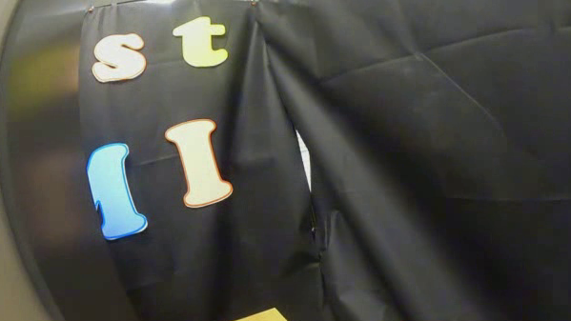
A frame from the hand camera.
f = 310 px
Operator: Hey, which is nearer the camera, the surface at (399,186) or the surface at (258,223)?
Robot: the surface at (399,186)
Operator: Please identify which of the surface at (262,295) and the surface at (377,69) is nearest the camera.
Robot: the surface at (377,69)
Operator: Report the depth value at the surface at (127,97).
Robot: around 0.902 m
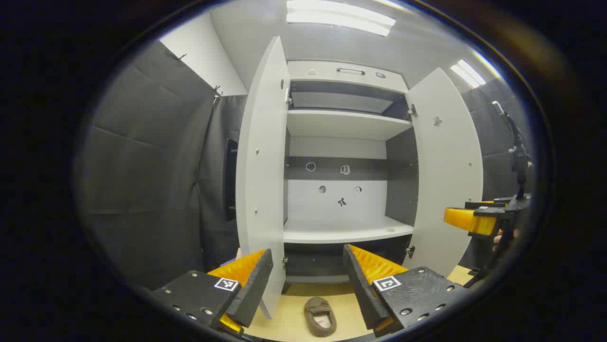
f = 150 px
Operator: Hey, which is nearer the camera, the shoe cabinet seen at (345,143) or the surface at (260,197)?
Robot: the surface at (260,197)
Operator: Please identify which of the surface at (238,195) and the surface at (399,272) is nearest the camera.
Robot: the surface at (399,272)
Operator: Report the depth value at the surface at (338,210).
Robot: around 0.682 m
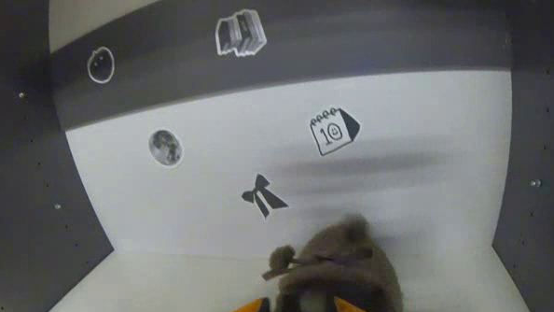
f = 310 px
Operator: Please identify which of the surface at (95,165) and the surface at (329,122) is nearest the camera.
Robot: the surface at (329,122)
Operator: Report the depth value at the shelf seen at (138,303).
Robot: around 0.247 m
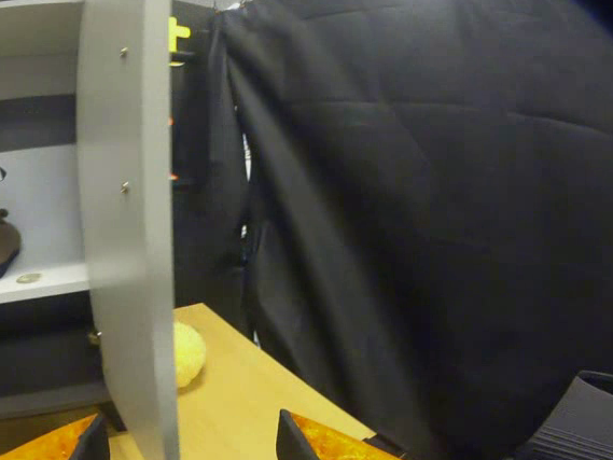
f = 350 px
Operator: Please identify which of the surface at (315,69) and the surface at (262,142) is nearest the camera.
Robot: the surface at (315,69)
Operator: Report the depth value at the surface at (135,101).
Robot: around 0.155 m
